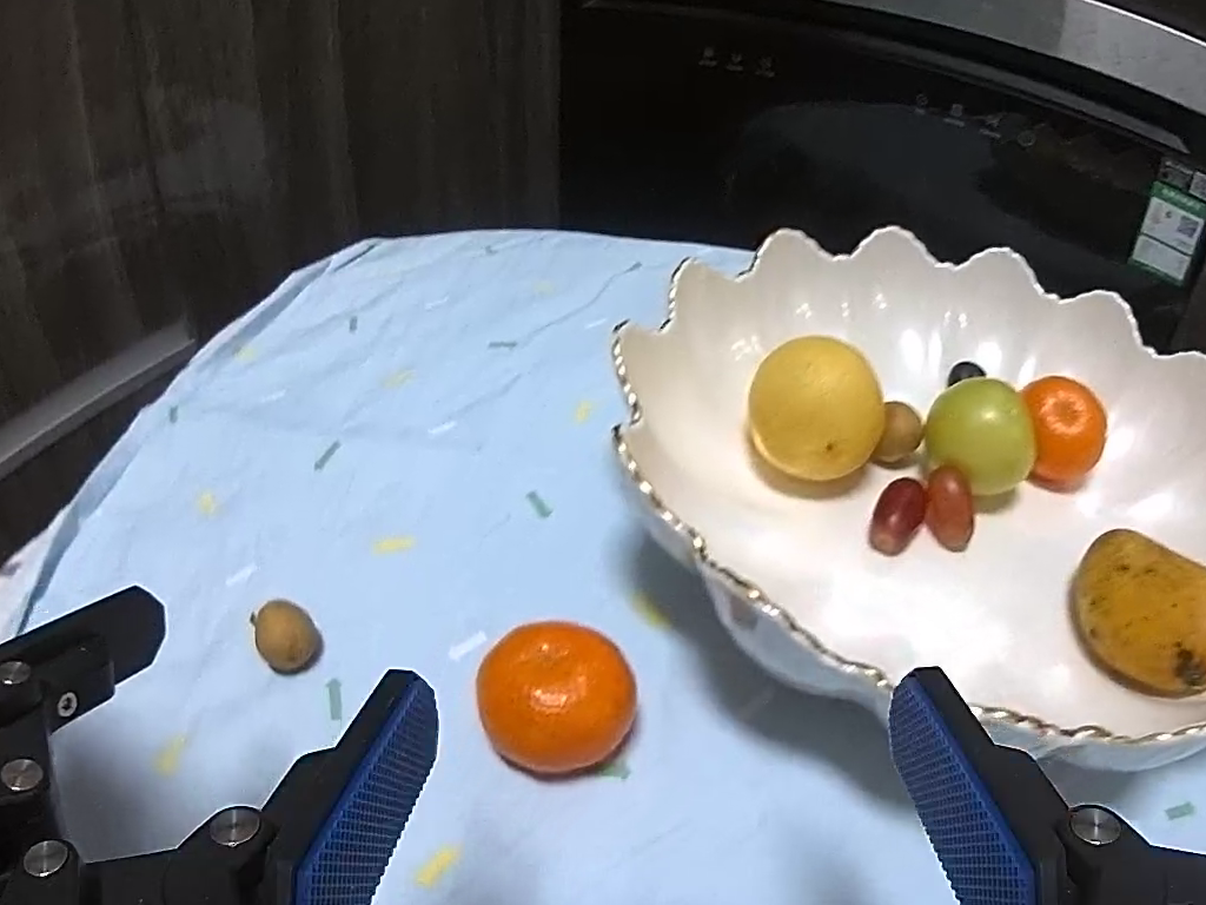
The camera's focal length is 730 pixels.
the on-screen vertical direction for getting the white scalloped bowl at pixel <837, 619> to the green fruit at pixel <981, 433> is up
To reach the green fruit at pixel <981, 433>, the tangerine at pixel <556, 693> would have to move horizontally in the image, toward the right.
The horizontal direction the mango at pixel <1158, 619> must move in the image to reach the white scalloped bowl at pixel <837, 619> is left.
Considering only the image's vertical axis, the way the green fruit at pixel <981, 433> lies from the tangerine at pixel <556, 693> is up.
